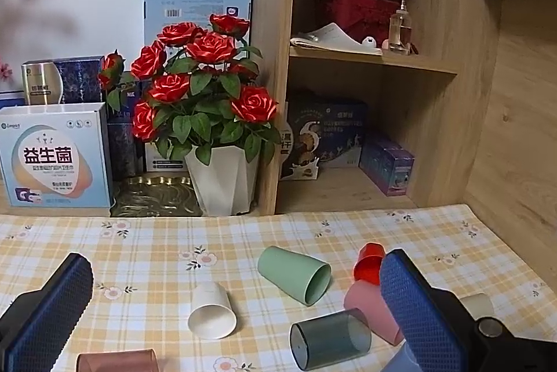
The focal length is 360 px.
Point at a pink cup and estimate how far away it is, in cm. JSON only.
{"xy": [363, 296], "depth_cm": 46.3}
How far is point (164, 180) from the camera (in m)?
0.922
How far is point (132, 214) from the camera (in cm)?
77.2
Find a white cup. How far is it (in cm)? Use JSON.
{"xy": [212, 319], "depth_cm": 44.4}
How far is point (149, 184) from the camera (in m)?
0.911
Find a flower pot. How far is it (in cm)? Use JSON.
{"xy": [225, 186], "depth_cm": 72.7}
